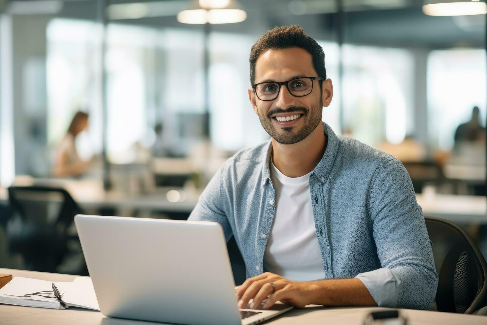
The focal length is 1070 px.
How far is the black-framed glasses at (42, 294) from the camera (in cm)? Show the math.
Edges: (24, 294), (66, 307)
Actual size ≈ 8.2 cm
Apparent size = sqrt((66 - 24)^2 + (307 - 294)^2) = 44 px
Distance = focal length * actual size / apparent size = 1070 * 8.2 / 44 = 199.4 cm
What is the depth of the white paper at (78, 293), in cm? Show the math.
Edges: (62, 299), (97, 299)
Actual size ≈ 6.6 cm
Apparent size = 97 - 62 = 35 px
Distance = focal length * actual size / apparent size = 1070 * 6.6 / 35 = 201.8 cm
